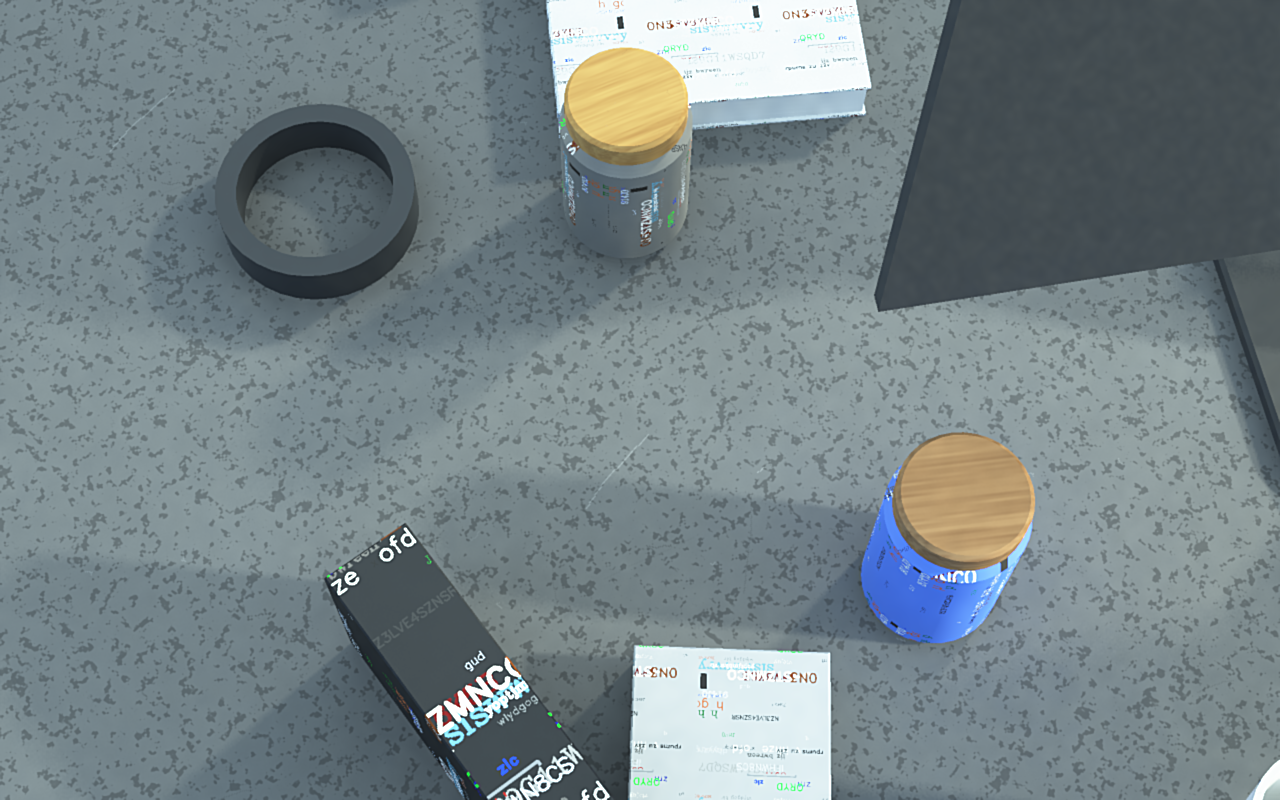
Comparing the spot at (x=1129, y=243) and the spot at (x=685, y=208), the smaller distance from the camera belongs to the spot at (x=1129, y=243).
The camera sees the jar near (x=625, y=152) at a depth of 85.5 cm.
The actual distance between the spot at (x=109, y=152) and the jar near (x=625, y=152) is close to 28.4 cm.
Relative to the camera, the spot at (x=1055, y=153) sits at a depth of 70.4 cm.
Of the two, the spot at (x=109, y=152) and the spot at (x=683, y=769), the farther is the spot at (x=109, y=152).
